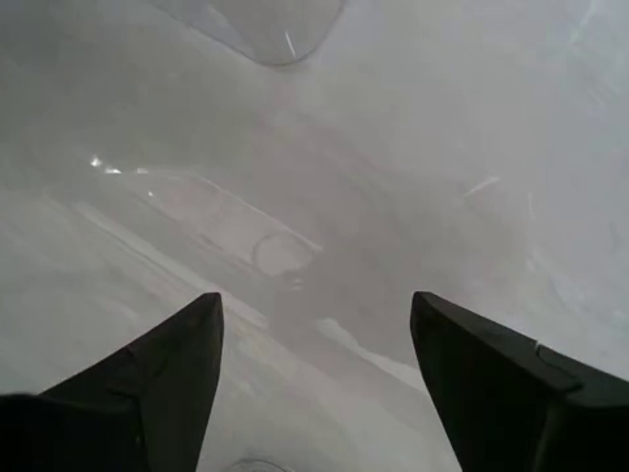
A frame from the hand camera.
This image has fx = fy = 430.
true distance point (34, 189) to point (435, 449) (meters): 0.296
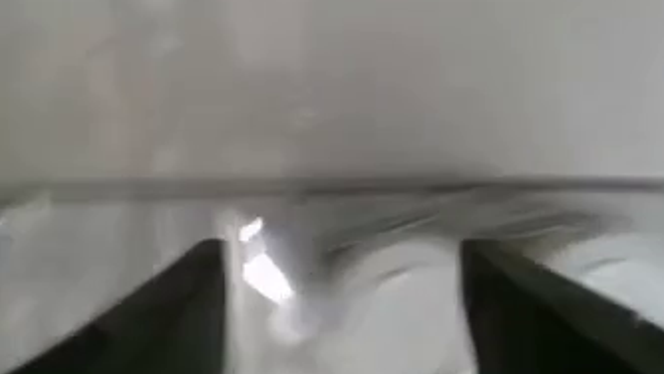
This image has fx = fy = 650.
true distance point (122, 164) to point (444, 48) (meters): 0.139
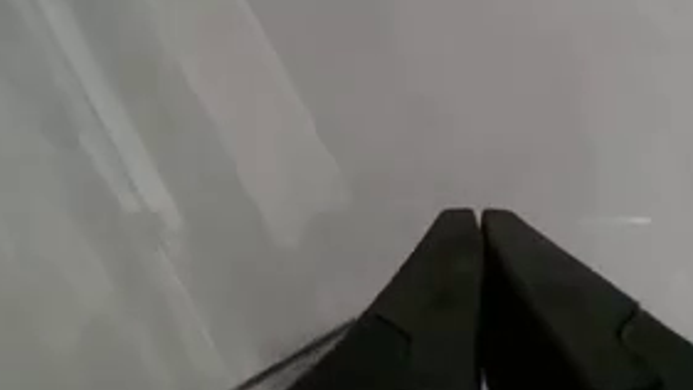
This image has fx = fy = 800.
true distance point (620, 260) to point (644, 339) (meters): 0.273
